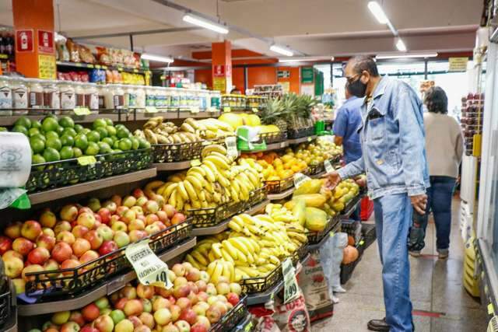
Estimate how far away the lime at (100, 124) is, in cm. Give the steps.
Opposite edges: (92, 124), (107, 124)
Real size ≈ 8.3 cm
Apparent size = 107 - 92 = 15 px
Focal length ≈ 510 px
Depth = focal length · real size / apparent size = 510 · 8.3 / 15 = 282.2 cm
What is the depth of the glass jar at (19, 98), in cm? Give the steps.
Opposite edges: (19, 77), (20, 114)
Real size ≈ 17.7 cm
Apparent size = √((20 - 19)² + (114 - 77)²) = 37 px
Depth = focal length · real size / apparent size = 510 · 17.7 / 37 = 244.0 cm
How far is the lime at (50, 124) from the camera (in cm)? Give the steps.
Opposite edges: (41, 124), (58, 124)
Real size ≈ 8.5 cm
Apparent size = 58 - 41 = 17 px
Depth = focal length · real size / apparent size = 510 · 8.5 / 17 = 255.0 cm
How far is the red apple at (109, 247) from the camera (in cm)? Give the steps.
Opposite edges: (98, 251), (116, 243)
Real size ≈ 9.1 cm
Apparent size = √((116 - 98)² + (251 - 243)²) = 20 px
Depth = focal length · real size / apparent size = 510 · 9.1 / 20 = 232.1 cm
